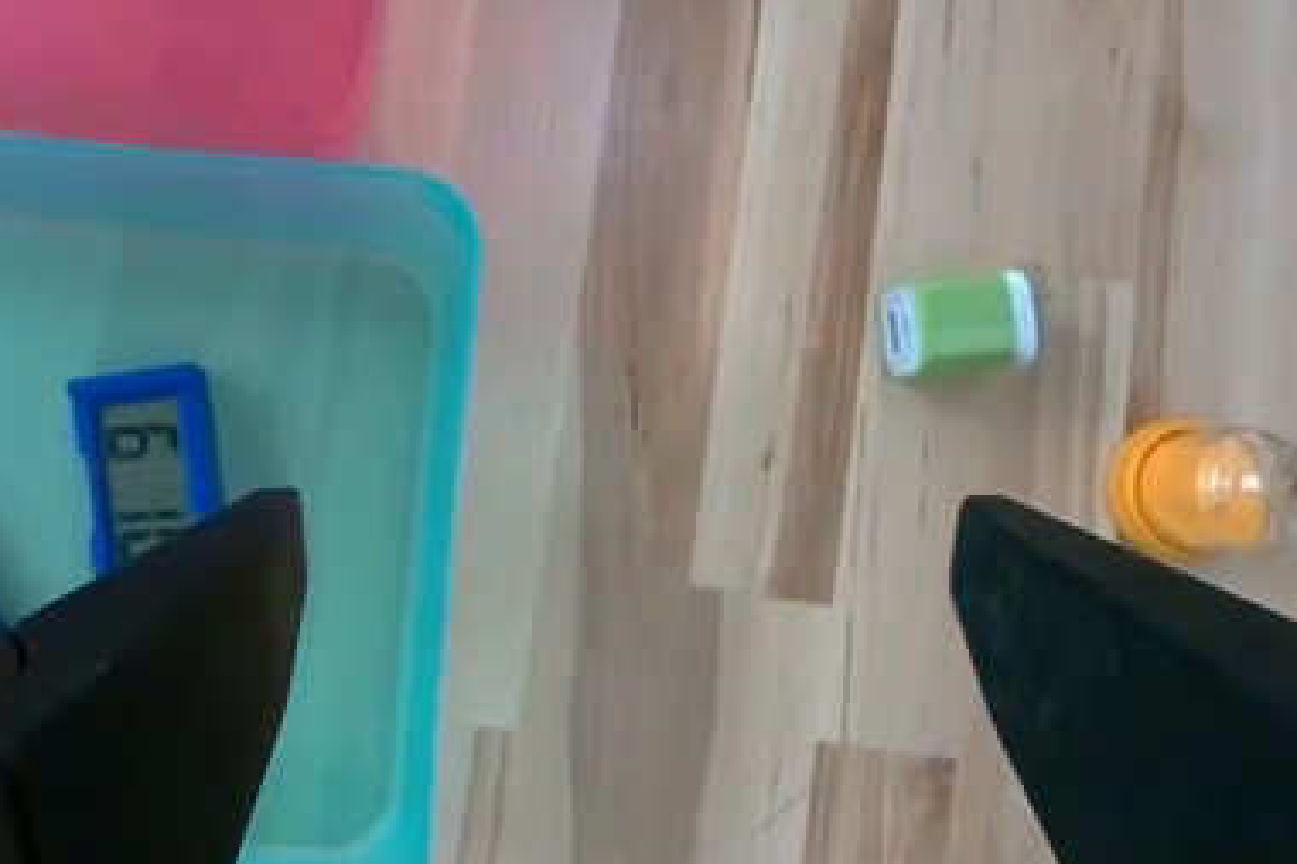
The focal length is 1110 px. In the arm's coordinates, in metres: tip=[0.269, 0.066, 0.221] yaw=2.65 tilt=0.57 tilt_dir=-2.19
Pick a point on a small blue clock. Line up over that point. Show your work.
Small blue clock: pixel (138, 459)
Where the gripper would land: (520, 600)
Offset right in the image ≈ -0.105 m
Offset up in the image ≈ 0.037 m
Image right, in the arm's axes = (cos(yaw), sin(yaw)) = (cos(2.65), sin(2.65)) = (-0.882, 0.472)
Image up, in the arm's axes = (-sin(yaw), cos(yaw)) = (-0.472, -0.882)
Move = offset right × image right + offset up × image up = -0.105 × (-0.882, 0.472) + 0.037 × (-0.472, -0.882) = (0.075, -0.082) m
Goal = tip + move = (0.269, 0.066) + (0.075, -0.082) = (0.344, -0.016) m
Distance to move = √(0.075² + (-0.082)²) = 0.111 m
Lined up before the move (within 0.02 m)? 0.111 ≥ 0.02, so no
